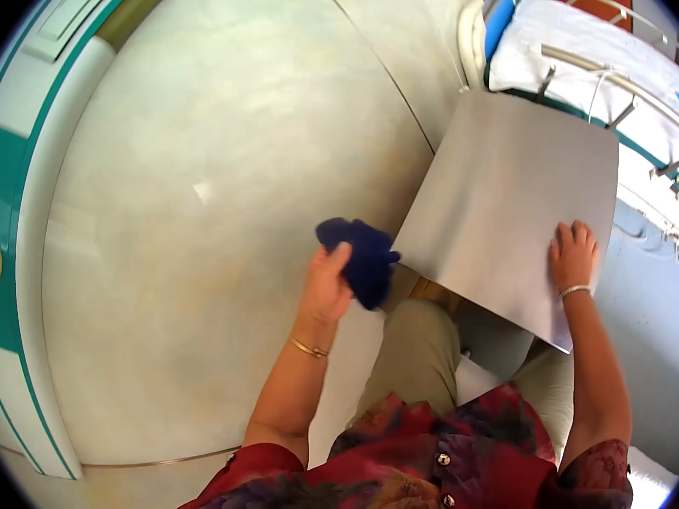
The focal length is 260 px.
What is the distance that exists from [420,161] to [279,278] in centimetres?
47.8

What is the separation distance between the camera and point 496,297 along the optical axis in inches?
32.54

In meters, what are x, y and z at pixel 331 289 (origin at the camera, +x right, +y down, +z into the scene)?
(-0.010, 0.042, 0.315)

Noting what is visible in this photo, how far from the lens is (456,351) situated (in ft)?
1.51

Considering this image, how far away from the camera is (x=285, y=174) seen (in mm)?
429

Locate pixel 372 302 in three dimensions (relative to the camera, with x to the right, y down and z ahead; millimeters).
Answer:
(58, 84, 455)

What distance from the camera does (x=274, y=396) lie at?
0.29 m

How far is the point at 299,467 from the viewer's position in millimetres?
235

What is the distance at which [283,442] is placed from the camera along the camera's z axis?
0.842 ft

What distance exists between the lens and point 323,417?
2.700ft

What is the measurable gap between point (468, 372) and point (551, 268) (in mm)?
264

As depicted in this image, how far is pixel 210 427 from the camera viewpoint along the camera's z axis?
478 mm

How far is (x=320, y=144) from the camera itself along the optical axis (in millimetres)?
443

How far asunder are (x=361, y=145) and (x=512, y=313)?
81.2 cm

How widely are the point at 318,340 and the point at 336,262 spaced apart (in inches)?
4.06

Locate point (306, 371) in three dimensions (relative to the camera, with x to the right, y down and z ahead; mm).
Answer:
(-43, 150, 310)
